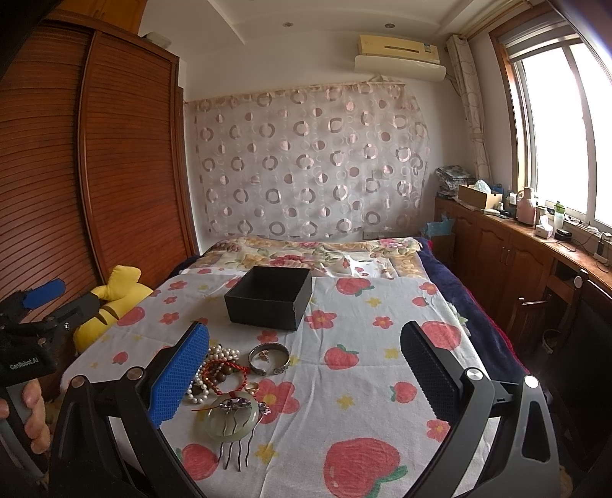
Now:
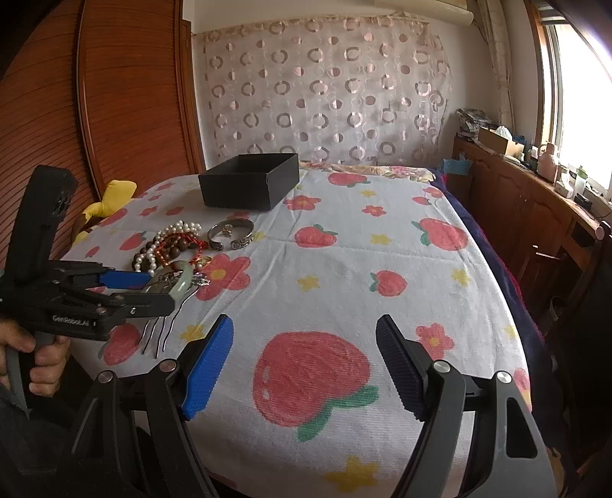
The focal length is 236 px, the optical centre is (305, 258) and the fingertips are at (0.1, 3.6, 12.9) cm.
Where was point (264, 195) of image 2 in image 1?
[291, 320]
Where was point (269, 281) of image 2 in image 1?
[315, 403]
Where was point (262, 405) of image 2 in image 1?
[335, 491]
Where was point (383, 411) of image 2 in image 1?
[412, 478]
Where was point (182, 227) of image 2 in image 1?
[224, 354]
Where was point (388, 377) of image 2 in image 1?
[412, 458]
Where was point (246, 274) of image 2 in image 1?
[294, 398]
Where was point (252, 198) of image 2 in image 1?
[279, 321]
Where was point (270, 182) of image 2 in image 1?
[296, 309]
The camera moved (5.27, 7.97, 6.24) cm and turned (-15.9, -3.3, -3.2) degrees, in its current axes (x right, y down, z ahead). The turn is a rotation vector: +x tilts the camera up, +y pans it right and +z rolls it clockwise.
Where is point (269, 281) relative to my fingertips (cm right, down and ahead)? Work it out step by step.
Match in image 1: (315, 403)
Lens distortion: noticeable, but triangulation still works here
Without the rotation = (315, 403) rotated by (15.9, 3.3, 3.2) degrees = (321, 325)
Disparity in x = 321 − 269 = 52 px
Pixels from centre = 321 − 305 = 16 px
Depth = (focal length × move right − pixels from centre × move ahead) ÷ disparity = (236 × 5.27 − 16 × 6.24) ÷ 52 = (1243.72 − 99.84) ÷ 52 = 1143.88 ÷ 52 = 22.0 cm
Right of the camera = (x − centre x) × depth ÷ focal length = (269 − 305) × 22.0 ÷ 236 = -3.4 cm
Down from the camera = (y − centre y) × depth ÷ focal length = (281 − 258) × 22.0 ÷ 236 = 2.1 cm
From the fingertips = (right, down, depth) − fingertips = (-3.4, 2.1, 22.0) − (0.1, 3.6, 12.9) = (-3.5, -1.5, 9.1) cm
Between the fingers? no
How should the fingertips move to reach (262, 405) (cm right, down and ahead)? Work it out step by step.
Match in image 1: (335, 491)
Lens distortion: too large to triangulate
Depth ≈ 12.6 cm
Right of the camera ≈ -2.7 cm
Down from the camera ≈ 9.2 cm
From the fingertips = (right, down, depth) − fingertips = (-2.7, 9.2, 12.6) − (0.1, 3.6, 12.9) = (-2.8, 5.6, -0.3) cm
Between the fingers? no
